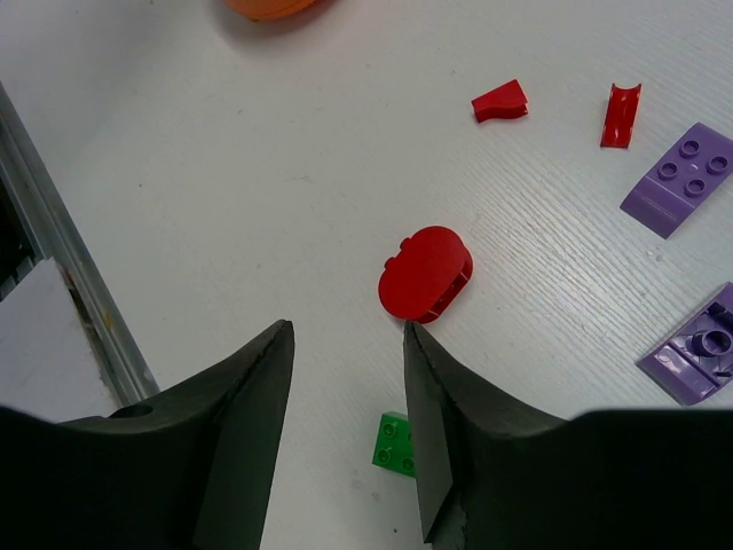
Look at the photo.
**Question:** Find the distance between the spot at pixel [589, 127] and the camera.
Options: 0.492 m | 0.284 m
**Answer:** 0.284 m

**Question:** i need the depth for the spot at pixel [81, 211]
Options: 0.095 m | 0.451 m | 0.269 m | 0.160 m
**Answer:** 0.451 m

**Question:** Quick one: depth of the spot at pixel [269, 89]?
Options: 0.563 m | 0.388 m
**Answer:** 0.388 m

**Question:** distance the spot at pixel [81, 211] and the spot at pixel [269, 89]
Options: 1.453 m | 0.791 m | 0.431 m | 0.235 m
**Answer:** 0.235 m

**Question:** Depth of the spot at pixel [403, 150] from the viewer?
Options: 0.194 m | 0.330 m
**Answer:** 0.330 m

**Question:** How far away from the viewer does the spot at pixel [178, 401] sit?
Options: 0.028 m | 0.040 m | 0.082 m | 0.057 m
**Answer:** 0.082 m

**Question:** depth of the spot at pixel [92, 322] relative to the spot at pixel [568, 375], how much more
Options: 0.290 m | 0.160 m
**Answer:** 0.160 m

